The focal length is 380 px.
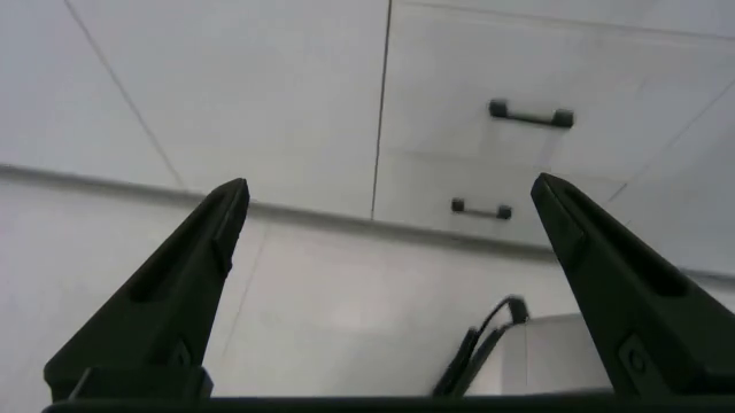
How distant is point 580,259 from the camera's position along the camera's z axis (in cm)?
10.3

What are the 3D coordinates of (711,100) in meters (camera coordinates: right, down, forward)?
(0.395, -0.124, 0.425)

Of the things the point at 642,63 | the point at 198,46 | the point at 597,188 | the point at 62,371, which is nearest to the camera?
the point at 62,371

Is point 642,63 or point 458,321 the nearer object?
point 642,63

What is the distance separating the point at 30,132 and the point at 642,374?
94.6cm

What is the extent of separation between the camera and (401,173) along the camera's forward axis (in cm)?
60.5

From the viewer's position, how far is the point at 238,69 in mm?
500

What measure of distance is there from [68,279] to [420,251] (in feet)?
2.56

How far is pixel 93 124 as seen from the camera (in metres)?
0.64

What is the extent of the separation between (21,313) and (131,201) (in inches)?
12.33

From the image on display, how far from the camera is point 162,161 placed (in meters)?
0.69

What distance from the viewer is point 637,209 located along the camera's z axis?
23.10 inches

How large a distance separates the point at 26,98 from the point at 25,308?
0.44 metres

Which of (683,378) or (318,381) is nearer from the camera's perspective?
(683,378)

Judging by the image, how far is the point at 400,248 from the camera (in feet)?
2.80

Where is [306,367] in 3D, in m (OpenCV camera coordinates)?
(-0.117, 0.303, 0.706)

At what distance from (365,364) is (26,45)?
0.74 m

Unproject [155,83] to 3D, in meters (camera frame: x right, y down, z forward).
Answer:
(-0.312, -0.184, 0.545)

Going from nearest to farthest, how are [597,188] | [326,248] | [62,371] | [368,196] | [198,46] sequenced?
[62,371]
[198,46]
[597,188]
[368,196]
[326,248]

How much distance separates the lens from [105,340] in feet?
0.23

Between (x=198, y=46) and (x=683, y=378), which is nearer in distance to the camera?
(x=683, y=378)

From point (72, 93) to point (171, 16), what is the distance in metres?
0.28

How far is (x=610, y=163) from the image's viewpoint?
521mm
